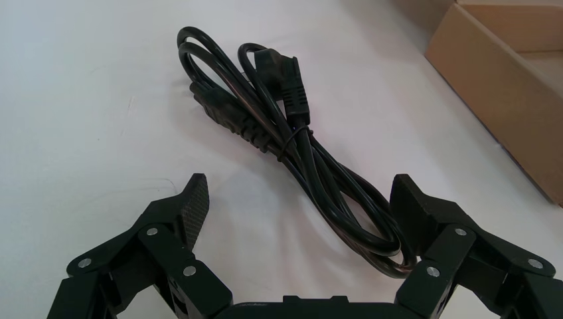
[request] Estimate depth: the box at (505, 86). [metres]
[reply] 0.227 m
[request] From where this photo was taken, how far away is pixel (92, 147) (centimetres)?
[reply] 17.7 cm
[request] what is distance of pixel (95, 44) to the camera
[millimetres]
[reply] 221 mm
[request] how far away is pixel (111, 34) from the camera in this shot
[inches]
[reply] 9.0 in
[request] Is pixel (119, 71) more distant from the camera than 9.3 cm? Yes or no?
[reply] Yes
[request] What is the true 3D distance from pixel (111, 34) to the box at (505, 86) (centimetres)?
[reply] 31.6 cm
